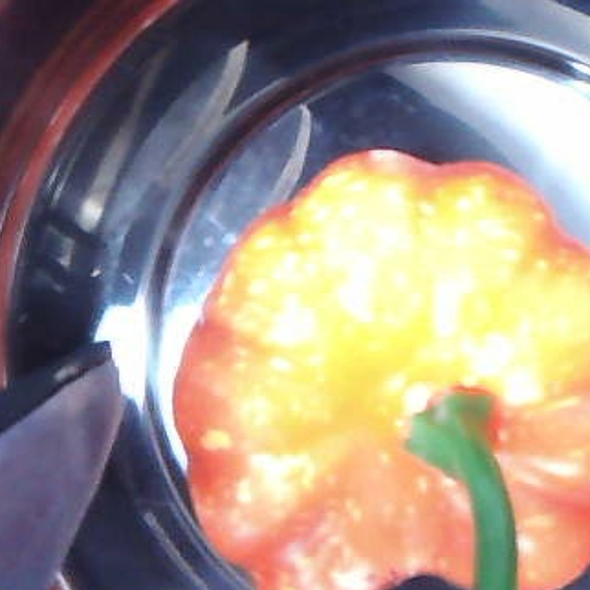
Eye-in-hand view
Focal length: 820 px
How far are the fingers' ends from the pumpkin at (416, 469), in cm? 2.1 centimetres
